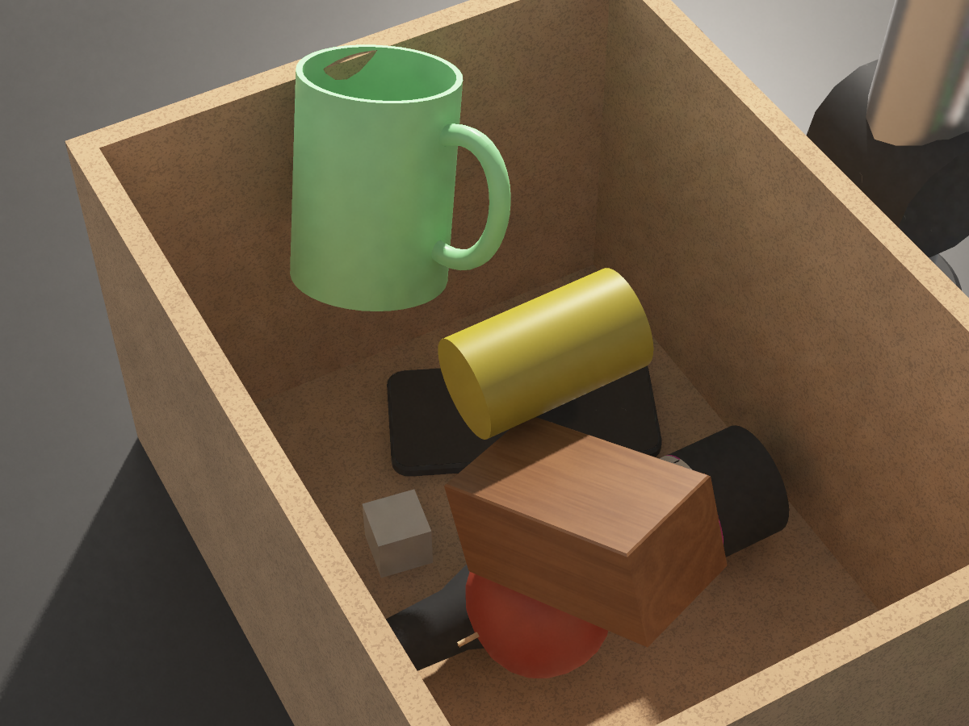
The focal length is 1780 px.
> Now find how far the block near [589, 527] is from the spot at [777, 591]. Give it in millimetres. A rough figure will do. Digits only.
230
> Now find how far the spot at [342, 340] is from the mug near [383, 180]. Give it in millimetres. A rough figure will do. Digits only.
201
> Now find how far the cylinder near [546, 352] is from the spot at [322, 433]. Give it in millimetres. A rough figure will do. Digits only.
252
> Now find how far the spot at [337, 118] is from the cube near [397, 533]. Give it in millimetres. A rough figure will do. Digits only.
223
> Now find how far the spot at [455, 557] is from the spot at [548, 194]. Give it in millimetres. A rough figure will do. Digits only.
216
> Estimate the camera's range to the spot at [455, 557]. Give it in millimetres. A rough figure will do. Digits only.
929
